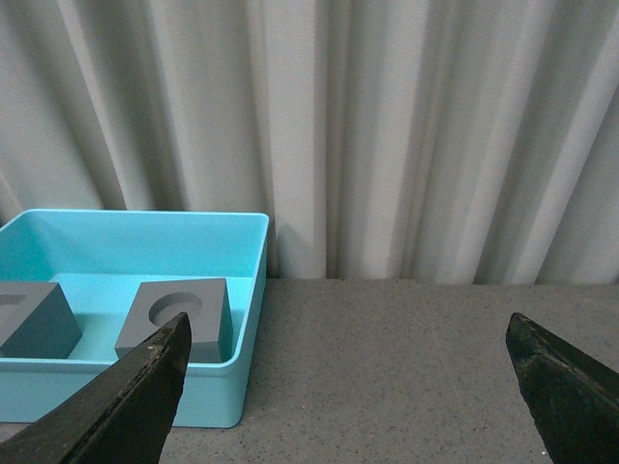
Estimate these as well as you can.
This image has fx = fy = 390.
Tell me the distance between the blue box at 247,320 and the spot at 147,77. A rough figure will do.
32 cm
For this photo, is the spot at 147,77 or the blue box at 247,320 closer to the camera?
the blue box at 247,320
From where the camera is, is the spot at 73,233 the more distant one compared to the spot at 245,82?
yes
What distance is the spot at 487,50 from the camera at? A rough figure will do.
41 cm
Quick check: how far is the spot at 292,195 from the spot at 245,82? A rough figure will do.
15 cm
